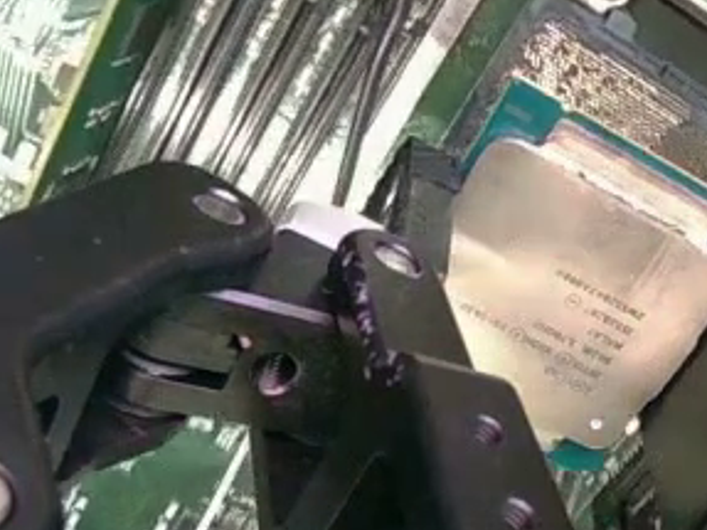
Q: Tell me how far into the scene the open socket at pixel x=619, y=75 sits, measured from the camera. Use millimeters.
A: About 168 millimeters
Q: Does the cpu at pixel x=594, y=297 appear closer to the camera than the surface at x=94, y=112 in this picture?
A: Yes
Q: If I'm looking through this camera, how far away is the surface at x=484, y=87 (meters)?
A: About 0.174 meters
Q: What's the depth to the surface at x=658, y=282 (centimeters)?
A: About 13.9 centimeters
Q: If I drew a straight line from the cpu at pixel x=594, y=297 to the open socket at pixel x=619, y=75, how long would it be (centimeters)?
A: About 4.8 centimeters
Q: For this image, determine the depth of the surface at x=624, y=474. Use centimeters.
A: About 20.2 centimeters
